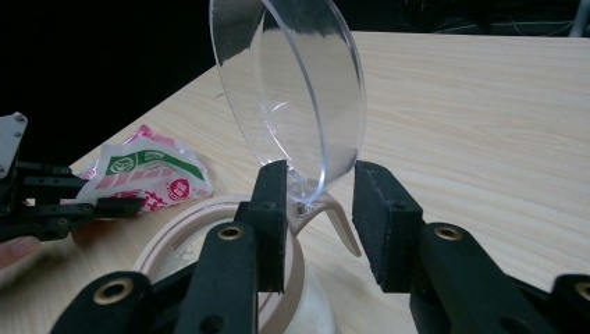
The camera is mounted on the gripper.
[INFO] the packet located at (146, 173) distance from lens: 0.295 meters
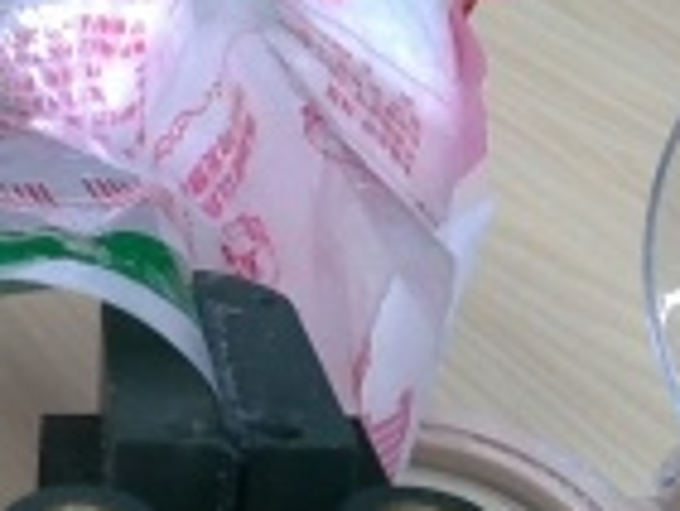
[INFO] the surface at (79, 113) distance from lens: 0.173 meters
